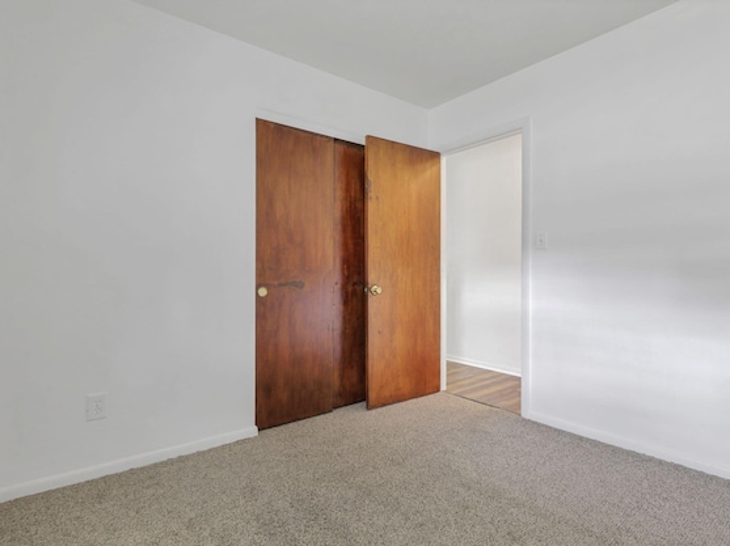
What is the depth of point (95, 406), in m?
2.03
